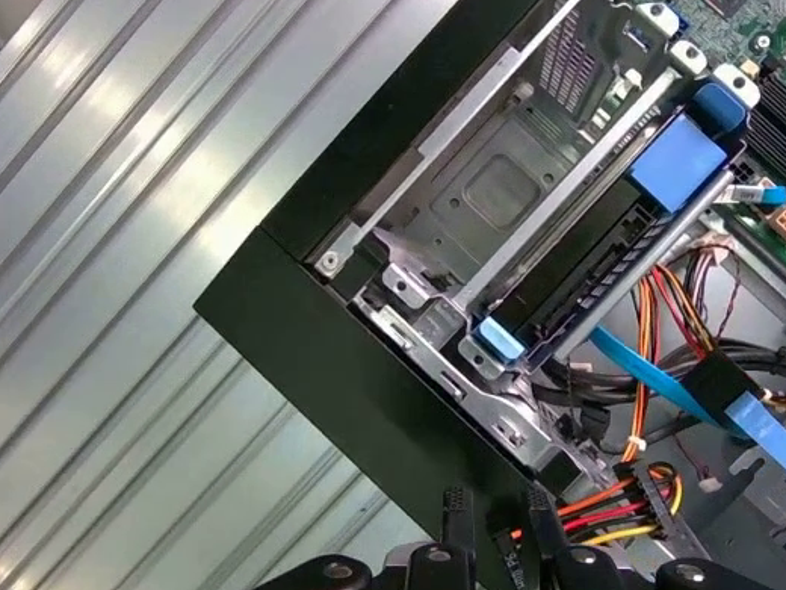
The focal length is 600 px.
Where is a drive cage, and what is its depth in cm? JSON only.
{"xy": [501, 183], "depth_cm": 35.3}
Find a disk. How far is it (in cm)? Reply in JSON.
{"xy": [621, 251], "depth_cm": 20.2}
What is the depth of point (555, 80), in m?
0.305
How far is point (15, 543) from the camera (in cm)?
38.7
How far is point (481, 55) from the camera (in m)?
0.183
